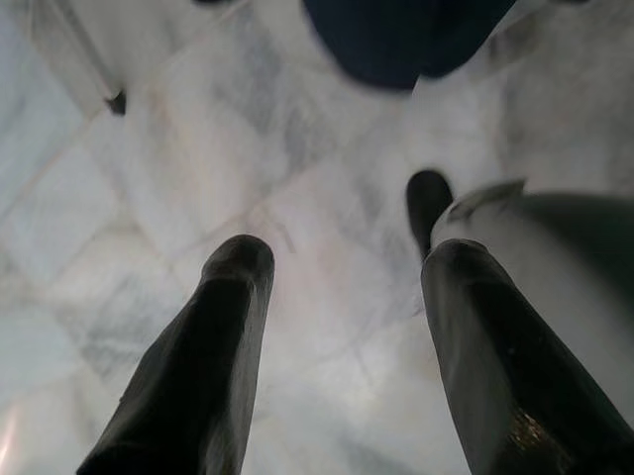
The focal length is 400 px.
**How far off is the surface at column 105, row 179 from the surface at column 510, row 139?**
24.7in

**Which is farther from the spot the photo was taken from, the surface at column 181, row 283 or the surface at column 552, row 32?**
the surface at column 181, row 283

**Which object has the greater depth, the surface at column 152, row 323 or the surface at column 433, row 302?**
the surface at column 152, row 323

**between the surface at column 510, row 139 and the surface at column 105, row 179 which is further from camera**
the surface at column 105, row 179

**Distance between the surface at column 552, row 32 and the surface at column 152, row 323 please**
29.3in

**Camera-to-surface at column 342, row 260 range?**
24.2in

